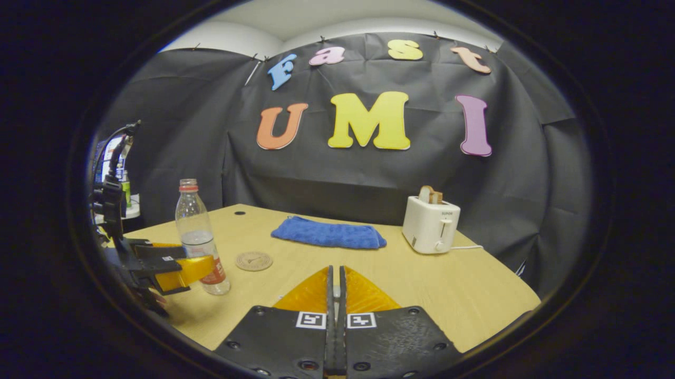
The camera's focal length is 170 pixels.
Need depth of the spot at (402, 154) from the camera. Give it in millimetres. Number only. 641
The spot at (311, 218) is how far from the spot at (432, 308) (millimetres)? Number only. 667
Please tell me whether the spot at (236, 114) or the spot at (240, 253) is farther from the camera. spot at (236, 114)
